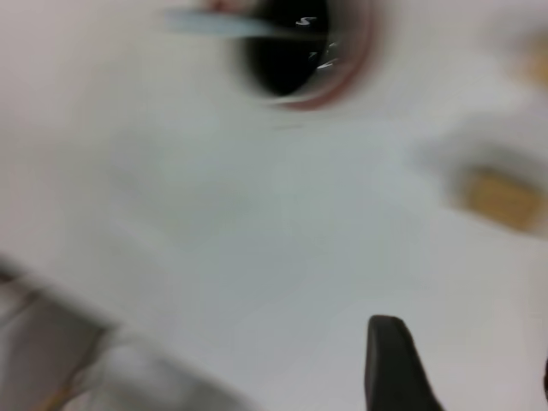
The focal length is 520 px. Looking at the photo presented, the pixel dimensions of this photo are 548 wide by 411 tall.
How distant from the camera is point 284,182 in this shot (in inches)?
17.71

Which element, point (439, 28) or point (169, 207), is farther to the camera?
point (169, 207)

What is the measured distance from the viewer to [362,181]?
42.8 centimetres

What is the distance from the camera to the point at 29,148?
1.731 ft

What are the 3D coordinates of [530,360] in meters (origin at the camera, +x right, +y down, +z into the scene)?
(0.207, 0.120, 0.418)

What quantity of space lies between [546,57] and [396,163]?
124 millimetres

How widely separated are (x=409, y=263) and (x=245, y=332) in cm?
16.8

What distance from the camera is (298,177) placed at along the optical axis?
445 millimetres

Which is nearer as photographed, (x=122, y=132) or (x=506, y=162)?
(x=506, y=162)

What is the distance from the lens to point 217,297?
1.621 feet

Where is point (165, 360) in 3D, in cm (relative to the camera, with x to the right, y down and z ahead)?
(-10.4, 15.2, 52.5)

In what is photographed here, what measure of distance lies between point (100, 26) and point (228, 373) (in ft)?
1.13

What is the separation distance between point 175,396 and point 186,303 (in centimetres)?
10.0

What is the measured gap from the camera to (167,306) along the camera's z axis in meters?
0.51

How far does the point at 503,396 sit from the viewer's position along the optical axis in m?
0.43

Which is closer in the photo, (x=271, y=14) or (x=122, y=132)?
(x=271, y=14)

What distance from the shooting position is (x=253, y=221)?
1.530 ft

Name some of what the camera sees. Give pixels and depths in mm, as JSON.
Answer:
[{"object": "blurred cup", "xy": [355, 68], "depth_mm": 408}]
